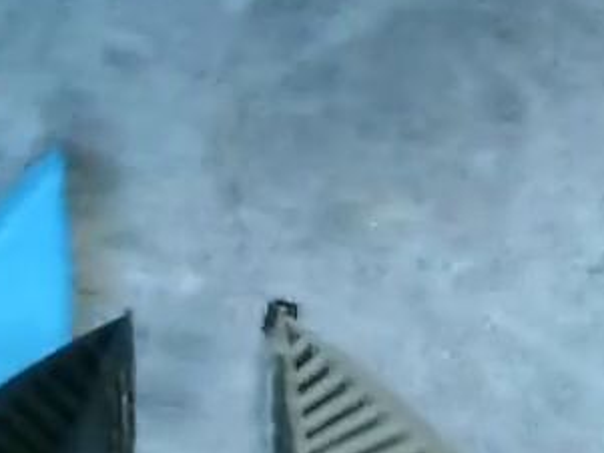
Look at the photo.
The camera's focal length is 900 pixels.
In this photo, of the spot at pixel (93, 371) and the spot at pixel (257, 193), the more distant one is the spot at pixel (257, 193).
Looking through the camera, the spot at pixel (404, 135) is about 14.5 cm away.
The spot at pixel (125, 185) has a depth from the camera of 13.3 cm.
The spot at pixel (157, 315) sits 14.9 cm from the camera.
